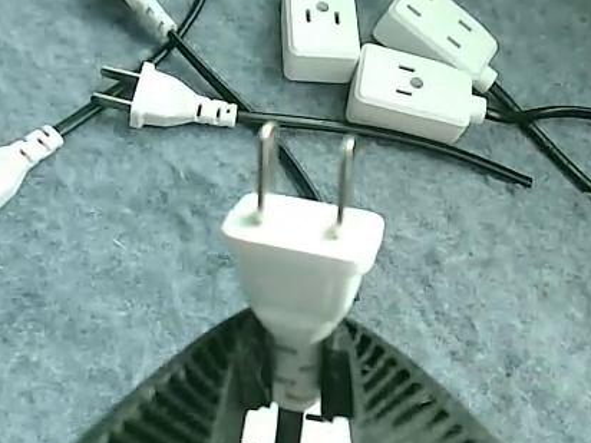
need width of the smooth white plastic socket block at (403, 92)
0.032m
how long is the smooth white plastic socket block at (403, 92) actually, not in the image
0.056m
For this image, determine the depth of the white two-prong plug at (306, 253).
0.096m
